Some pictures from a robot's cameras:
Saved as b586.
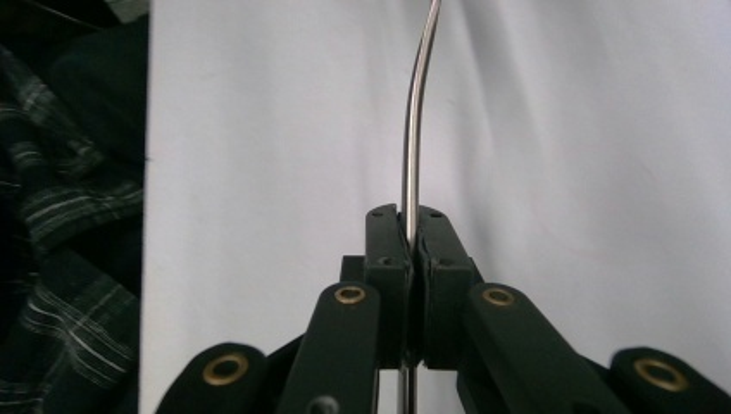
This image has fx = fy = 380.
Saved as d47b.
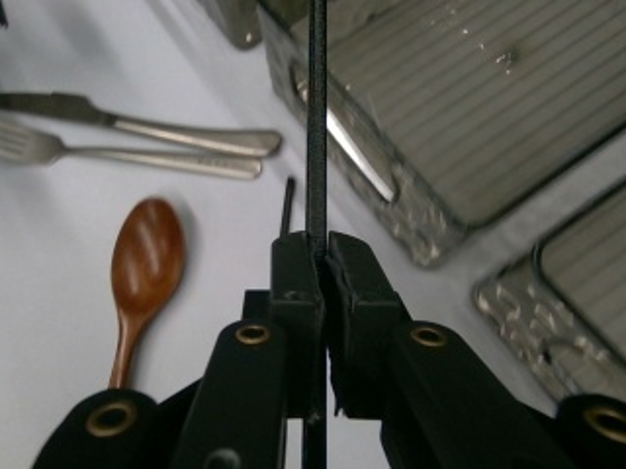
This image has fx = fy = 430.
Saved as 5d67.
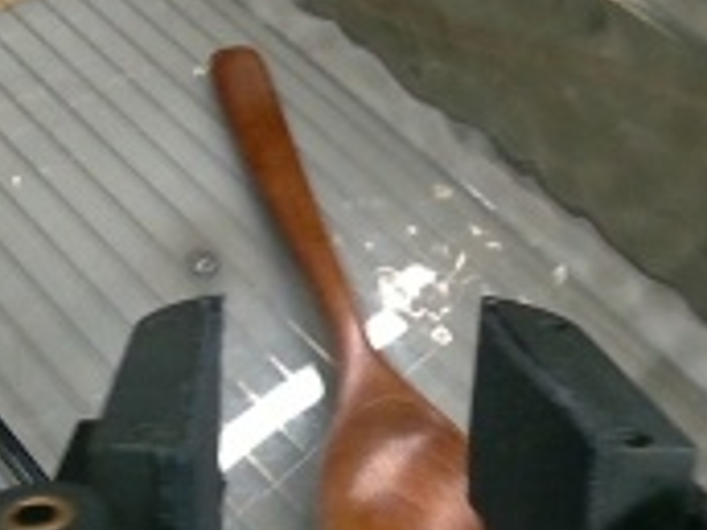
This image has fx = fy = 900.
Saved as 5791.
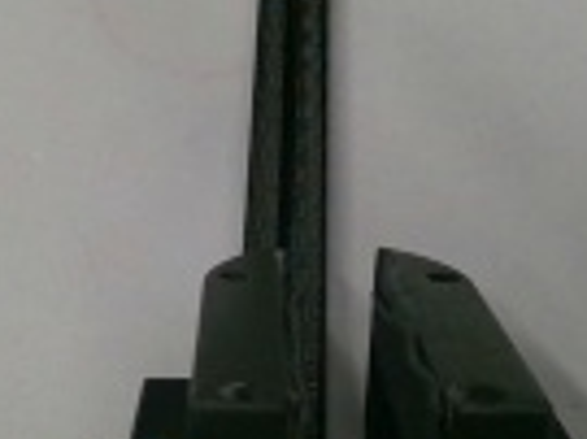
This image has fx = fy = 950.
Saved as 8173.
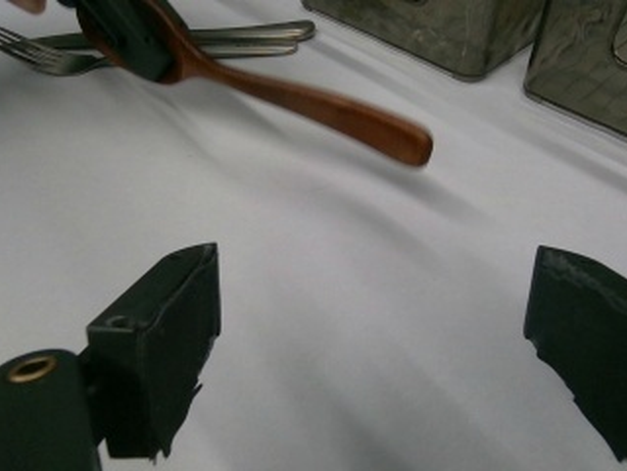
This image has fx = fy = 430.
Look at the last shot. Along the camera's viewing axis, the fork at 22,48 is three hundred two millimetres out.
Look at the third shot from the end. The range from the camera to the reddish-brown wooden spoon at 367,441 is one hundred eighty-five millimetres.
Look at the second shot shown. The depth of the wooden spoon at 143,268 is two hundred twenty-three millimetres.
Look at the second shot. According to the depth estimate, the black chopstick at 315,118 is one hundred nineteen millimetres from the camera.
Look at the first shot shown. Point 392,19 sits one hundred sixty-one millimetres from the camera.
